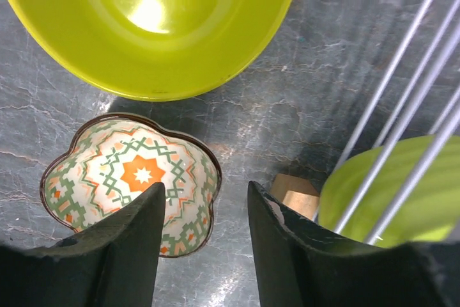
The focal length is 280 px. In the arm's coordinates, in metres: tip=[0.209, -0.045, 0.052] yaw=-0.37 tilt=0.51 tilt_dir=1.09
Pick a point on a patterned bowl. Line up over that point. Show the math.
Patterned bowl: pixel (126, 155)
Going straight down, the gripper lands at: (204, 178)
Gap right in the image ≈ -0.049 m
Gap up in the image ≈ 0.007 m
Image right, in the arm's axes = (cos(yaw), sin(yaw)) = (cos(-0.37), sin(-0.37)) = (0.932, -0.362)
Image up, in the arm's axes = (-sin(yaw), cos(yaw)) = (0.362, 0.932)
Move = gap right · image right + gap up · image up = -0.049 · (0.932, -0.362) + 0.007 · (0.362, 0.932) = (-0.043, 0.024) m
New position = tip + move = (0.209, -0.045) + (-0.043, 0.024) = (0.166, -0.021) m
Distance to move = √((-0.043)² + 0.024²) = 0.049 m
Already lined up (within 0.02 m)? 0.049 ≥ 0.02, so no
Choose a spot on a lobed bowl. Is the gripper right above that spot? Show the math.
Lobed bowl: pixel (438, 201)
Going straight down, the gripper lands at: (204, 178)
Gap right in the image ≈ 0.112 m
Gap up in the image ≈ 0.001 m
Image right, in the arm's axes = (cos(yaw), sin(yaw)) = (cos(-0.37), sin(-0.37)) = (0.932, -0.362)
Image up, in the arm's axes = (-sin(yaw), cos(yaw)) = (0.362, 0.932)
Move = gap right · image right + gap up · image up = 0.112 · (0.932, -0.362) + 0.001 · (0.362, 0.932) = (0.105, -0.040) m
New position = tip + move = (0.209, -0.045) + (0.105, -0.040) = (0.314, -0.085) m
Distance to move = √(0.105² + (-0.040)²) = 0.112 m
Lined up (within 0.02 m)? 0.112 ≥ 0.02, so no
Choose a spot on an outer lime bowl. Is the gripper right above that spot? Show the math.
Outer lime bowl: pixel (156, 50)
Going straight down, the gripper lands at: (204, 178)
Gap right in the image ≈ -0.024 m
Gap up in the image ≈ 0.069 m
Image right, in the arm's axes = (cos(yaw), sin(yaw)) = (cos(-0.37), sin(-0.37)) = (0.932, -0.362)
Image up, in the arm's axes = (-sin(yaw), cos(yaw)) = (0.362, 0.932)
Move = gap right · image right + gap up · image up = -0.024 · (0.932, -0.362) + 0.069 · (0.362, 0.932) = (0.003, 0.073) m
New position = tip + move = (0.209, -0.045) + (0.003, 0.073) = (0.212, 0.028) m
Distance to move = √(0.003² + 0.073²) = 0.073 m
Lined up (within 0.02 m)? 0.073 ≥ 0.02, so no
